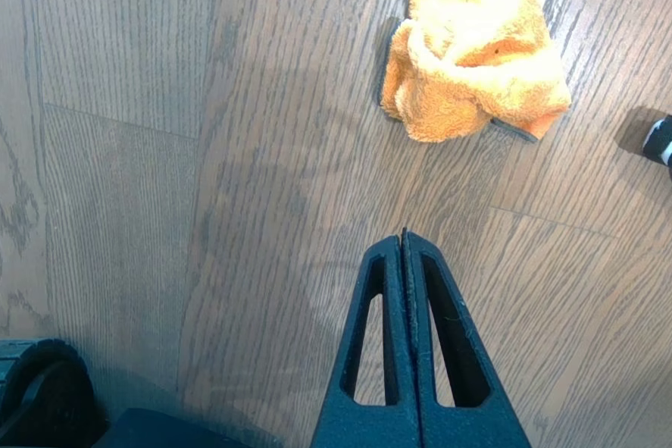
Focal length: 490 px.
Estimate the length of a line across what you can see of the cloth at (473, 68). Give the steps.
Actual size ≈ 12.9 cm
Endpoints: (386, 68), (562, 68)
Size in the image = 562 − 386 = 176 px
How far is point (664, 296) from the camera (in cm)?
46.4
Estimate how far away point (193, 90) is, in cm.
38.4
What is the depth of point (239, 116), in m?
0.392
